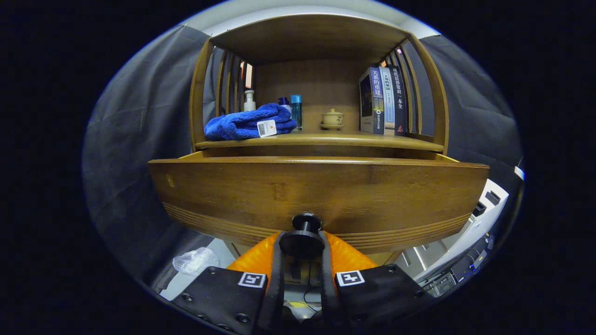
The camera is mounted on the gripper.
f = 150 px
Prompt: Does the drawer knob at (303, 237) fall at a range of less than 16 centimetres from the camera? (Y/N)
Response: Y

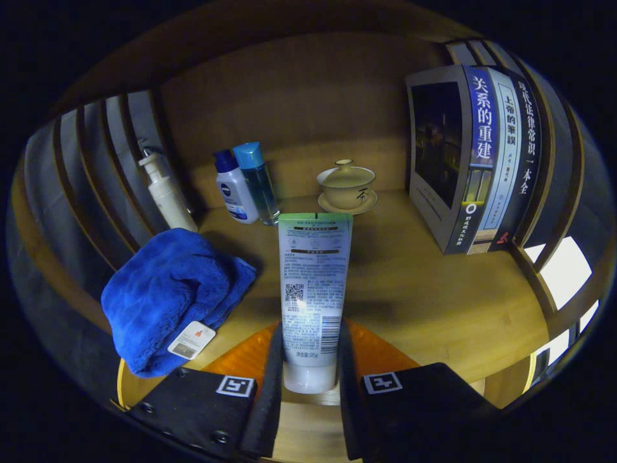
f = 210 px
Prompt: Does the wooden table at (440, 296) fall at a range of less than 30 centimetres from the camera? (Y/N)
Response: Y

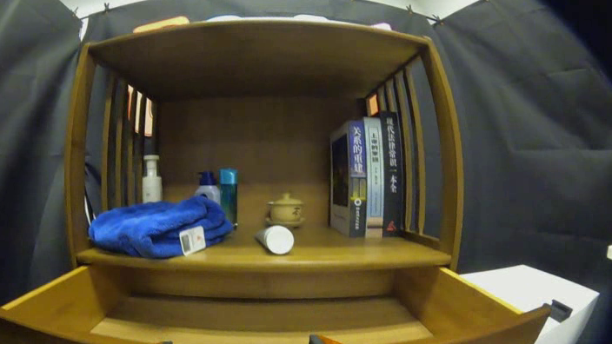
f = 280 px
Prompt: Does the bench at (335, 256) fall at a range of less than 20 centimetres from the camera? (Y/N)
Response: N

